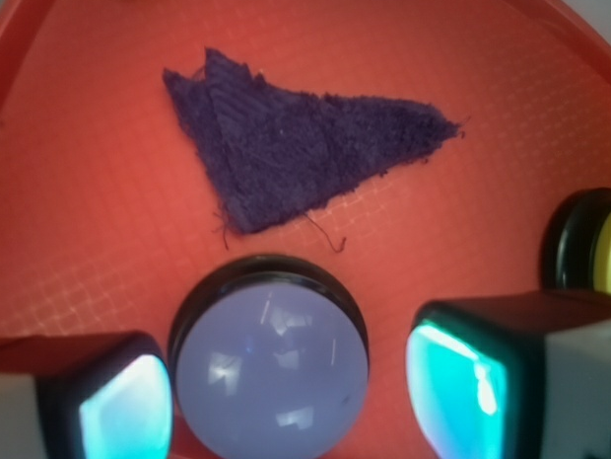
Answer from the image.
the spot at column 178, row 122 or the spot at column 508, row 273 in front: The spot at column 178, row 122.
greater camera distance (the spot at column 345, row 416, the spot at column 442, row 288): The spot at column 442, row 288.
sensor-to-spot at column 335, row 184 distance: 0.14 m.
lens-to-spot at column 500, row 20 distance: 0.17 m.
